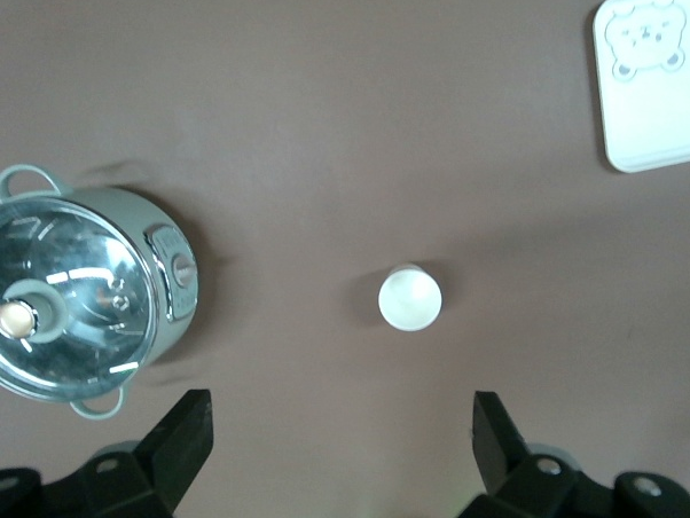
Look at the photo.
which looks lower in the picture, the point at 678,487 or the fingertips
The point at 678,487 is lower in the picture.
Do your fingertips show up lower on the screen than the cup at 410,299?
Yes.
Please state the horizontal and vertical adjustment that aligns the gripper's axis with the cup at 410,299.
In the gripper's own frame, pointing the fingers straight at the cup at 410,299 calls for a shift of 2.3 in right and 1.3 in down.
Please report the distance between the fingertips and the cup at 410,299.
The cup at 410,299 sits 14.9 in from the gripper's fingertips.
